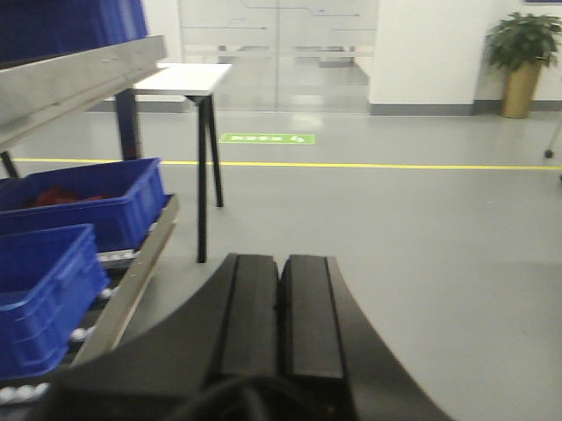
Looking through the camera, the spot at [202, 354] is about 7.3 cm away.
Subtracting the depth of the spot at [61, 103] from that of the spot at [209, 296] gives -66.9 cm.
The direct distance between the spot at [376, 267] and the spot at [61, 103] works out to 141.8 cm.
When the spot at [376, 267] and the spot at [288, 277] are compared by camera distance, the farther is the spot at [376, 267].
